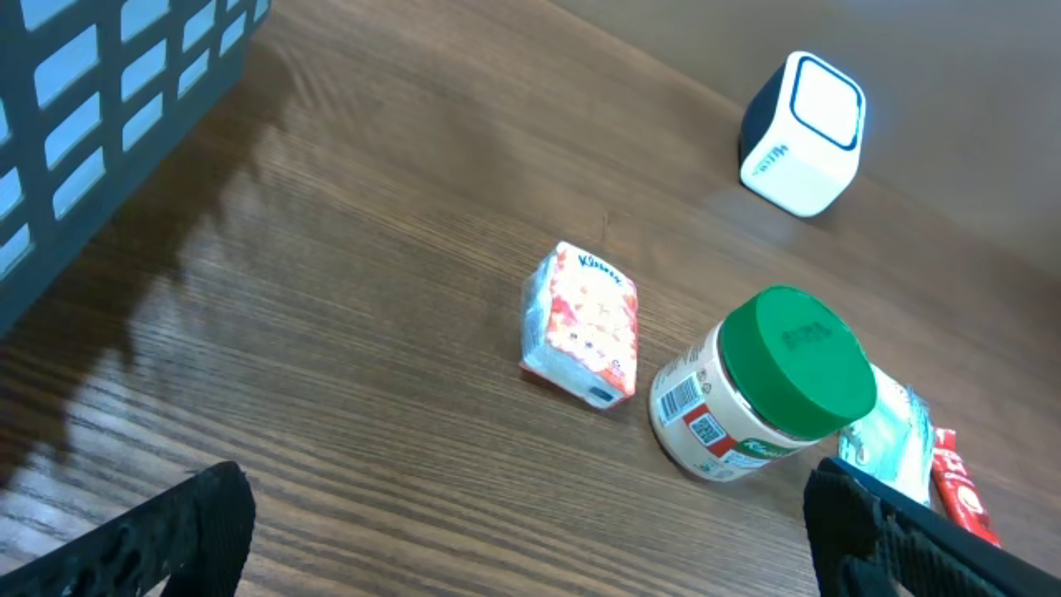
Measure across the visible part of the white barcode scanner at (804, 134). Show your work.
True size ≈ 13.7 cm
Endpoints: (768, 199), (840, 73)
Size in pixels = sqrt((840 - 768)^2 + (199 - 73)^2) = 145 px
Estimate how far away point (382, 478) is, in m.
0.209
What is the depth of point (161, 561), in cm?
7.1
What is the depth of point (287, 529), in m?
0.186
